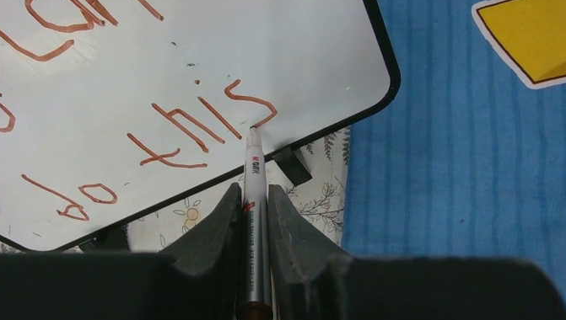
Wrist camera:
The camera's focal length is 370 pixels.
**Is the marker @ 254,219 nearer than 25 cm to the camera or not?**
Yes

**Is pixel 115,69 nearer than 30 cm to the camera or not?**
Yes

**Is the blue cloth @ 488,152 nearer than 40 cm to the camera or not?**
Yes

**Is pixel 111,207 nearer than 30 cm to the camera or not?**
Yes

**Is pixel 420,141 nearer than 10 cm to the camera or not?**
No

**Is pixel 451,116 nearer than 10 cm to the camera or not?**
No

